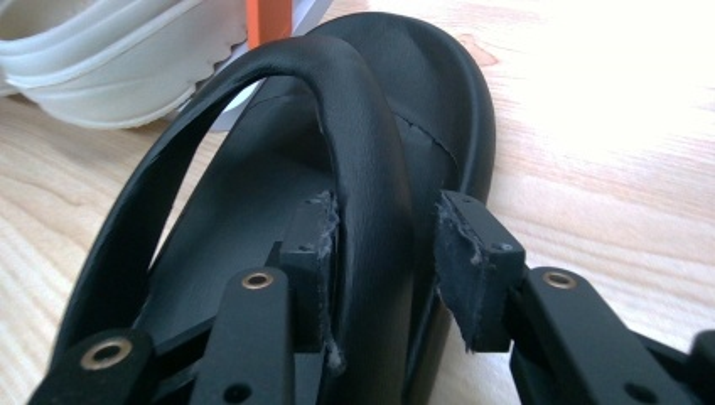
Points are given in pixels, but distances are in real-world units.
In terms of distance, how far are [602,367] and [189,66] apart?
20.4cm

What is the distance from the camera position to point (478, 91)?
0.14 metres

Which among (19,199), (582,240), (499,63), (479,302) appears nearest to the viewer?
(479,302)

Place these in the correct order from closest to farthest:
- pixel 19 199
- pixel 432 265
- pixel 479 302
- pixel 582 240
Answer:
pixel 479 302 → pixel 432 265 → pixel 582 240 → pixel 19 199

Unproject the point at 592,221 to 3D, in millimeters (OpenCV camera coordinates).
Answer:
(86, 7, 133)

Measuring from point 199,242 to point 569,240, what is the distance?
14.1 cm

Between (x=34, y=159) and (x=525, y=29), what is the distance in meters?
0.29

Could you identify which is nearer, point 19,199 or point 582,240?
point 582,240

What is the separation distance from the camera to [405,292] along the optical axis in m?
0.08

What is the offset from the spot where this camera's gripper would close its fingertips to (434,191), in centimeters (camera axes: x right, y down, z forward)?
(1.7, -1.0, 1.0)

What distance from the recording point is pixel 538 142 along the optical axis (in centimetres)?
15.4

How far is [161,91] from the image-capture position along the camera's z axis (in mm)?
180

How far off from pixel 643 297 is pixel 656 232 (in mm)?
25

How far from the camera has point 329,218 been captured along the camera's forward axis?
8.1cm

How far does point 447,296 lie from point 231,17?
0.617 feet

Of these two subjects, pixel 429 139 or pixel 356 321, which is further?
pixel 429 139

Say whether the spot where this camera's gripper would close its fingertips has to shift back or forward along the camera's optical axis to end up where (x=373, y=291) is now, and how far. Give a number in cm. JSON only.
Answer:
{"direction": "back", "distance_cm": 3.4}

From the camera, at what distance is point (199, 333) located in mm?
66

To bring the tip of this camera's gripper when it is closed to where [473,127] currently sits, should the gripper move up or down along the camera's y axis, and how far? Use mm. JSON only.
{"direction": "up", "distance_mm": 33}

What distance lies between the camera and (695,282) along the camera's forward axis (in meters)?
0.12

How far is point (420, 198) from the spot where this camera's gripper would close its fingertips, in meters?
0.02

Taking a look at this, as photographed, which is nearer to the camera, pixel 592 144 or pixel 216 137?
pixel 592 144

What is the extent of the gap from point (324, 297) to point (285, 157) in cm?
9.6

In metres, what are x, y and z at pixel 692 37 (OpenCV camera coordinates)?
(0.151, -0.074, 0.165)

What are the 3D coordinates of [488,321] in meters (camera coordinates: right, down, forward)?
(0.027, 0.025, 0.075)

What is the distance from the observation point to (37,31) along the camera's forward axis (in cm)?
18.4

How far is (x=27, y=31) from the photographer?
0.18m
